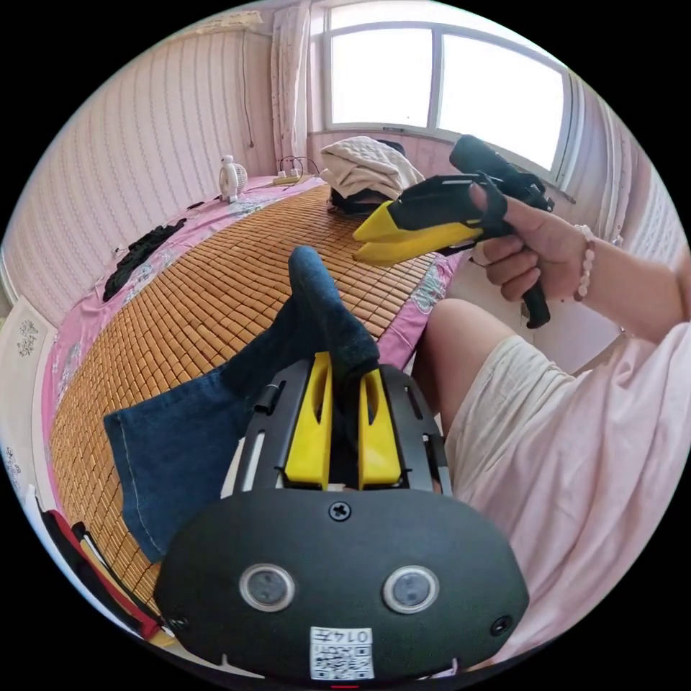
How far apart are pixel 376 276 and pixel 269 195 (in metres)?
1.087

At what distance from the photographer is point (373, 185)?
508 mm

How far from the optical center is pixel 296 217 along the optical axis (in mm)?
733

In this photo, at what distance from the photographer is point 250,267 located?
21.37 inches

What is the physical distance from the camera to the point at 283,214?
2.520ft

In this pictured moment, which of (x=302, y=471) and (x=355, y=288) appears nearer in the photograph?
(x=302, y=471)

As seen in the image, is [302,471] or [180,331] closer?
[302,471]

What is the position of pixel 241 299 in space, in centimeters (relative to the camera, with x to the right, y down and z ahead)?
(-27.4, -13.6, 46.6)

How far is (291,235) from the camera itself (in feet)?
2.099

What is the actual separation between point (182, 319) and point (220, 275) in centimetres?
18.8

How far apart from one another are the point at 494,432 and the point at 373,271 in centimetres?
45.3

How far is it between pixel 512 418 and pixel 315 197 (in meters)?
1.212

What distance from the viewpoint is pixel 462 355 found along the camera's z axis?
0.321 m

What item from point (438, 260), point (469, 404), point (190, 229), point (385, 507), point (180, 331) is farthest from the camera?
point (190, 229)

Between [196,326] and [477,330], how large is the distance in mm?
615

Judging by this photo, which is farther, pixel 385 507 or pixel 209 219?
pixel 209 219

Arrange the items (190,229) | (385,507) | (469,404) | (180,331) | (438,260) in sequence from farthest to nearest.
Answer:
(190,229), (438,260), (180,331), (469,404), (385,507)

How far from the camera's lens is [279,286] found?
48.2 centimetres

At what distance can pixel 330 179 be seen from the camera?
1.799 feet

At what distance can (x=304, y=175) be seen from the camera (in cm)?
120.4

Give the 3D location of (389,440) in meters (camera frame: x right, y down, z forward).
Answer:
(0.015, 0.033, 0.073)

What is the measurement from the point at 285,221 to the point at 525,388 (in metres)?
0.927

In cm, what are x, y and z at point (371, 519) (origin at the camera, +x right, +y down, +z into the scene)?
(0.6, 4.5, 4.3)
